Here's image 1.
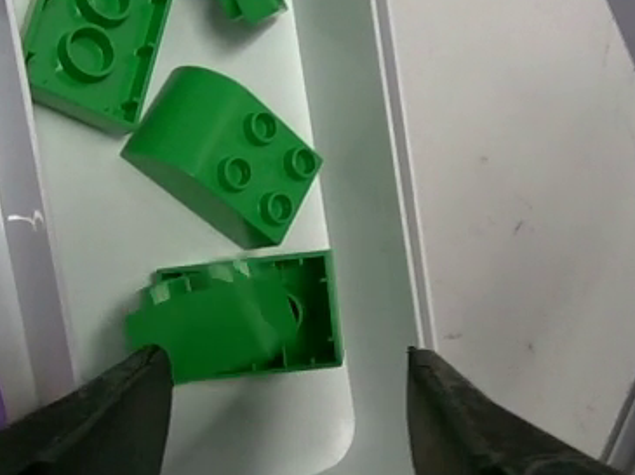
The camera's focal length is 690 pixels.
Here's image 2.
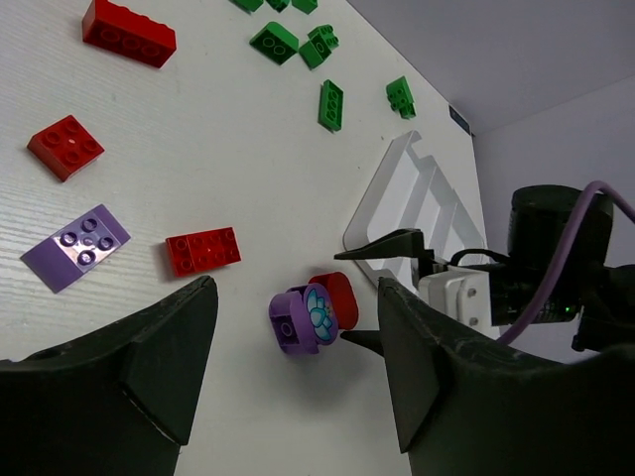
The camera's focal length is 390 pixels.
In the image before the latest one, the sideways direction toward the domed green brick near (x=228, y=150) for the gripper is left.
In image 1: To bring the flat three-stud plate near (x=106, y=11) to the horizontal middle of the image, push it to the right.
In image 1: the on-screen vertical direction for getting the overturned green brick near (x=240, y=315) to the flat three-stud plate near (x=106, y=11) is up
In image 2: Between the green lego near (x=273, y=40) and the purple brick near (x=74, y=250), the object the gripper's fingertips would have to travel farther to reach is the green lego.
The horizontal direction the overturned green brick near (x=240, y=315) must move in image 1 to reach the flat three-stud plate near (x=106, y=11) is left.
